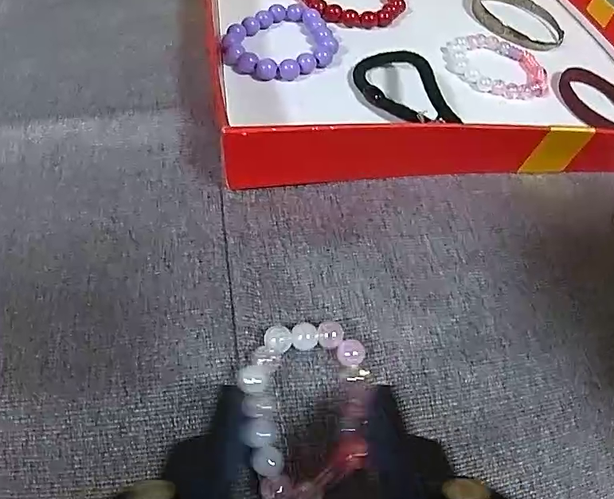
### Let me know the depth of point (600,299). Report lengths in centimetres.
Looks like 15.9 cm.

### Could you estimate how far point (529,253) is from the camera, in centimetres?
16.7 cm from the camera.

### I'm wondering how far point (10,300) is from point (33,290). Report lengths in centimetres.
About 0.9 cm.

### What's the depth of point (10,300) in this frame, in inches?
5.4 in.

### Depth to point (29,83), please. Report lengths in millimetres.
About 197 mm.

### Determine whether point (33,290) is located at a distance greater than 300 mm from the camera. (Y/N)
N

